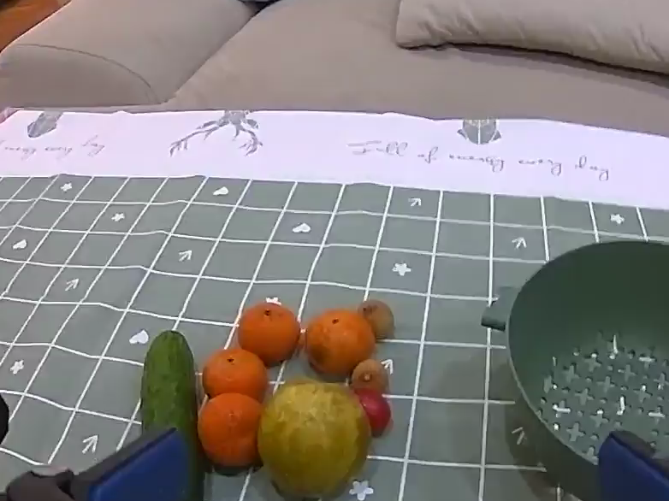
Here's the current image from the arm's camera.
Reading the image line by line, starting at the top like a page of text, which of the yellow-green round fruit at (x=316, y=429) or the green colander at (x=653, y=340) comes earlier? the green colander
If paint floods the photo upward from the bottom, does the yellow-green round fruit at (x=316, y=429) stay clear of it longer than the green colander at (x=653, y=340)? no
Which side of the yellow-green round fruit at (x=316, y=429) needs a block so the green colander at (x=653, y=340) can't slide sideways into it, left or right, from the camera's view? right
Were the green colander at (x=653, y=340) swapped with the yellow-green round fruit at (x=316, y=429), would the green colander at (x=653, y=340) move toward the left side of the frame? yes
